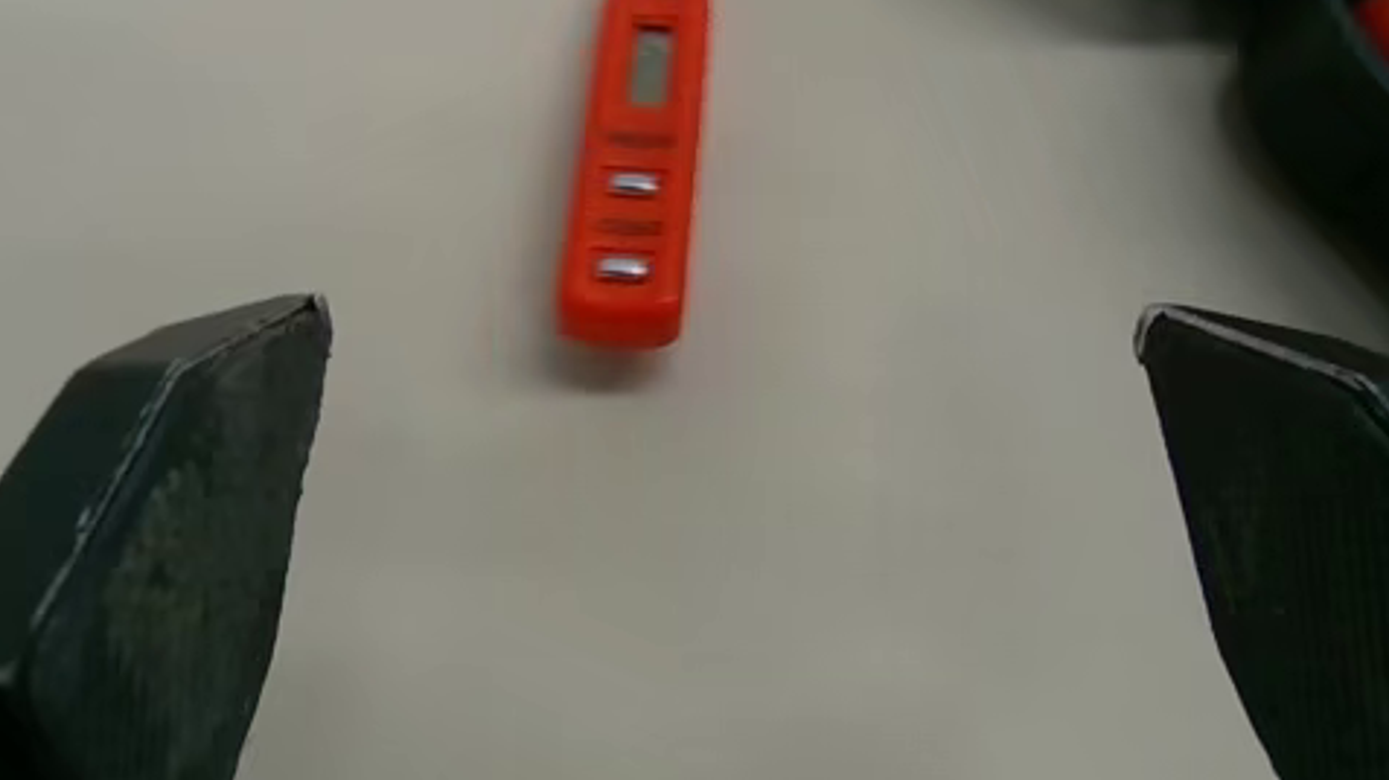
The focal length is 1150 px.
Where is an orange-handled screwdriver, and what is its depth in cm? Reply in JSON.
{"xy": [630, 213], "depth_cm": 16.8}
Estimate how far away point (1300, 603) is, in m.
0.07
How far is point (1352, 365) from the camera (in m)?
0.07
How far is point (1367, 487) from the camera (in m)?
0.07
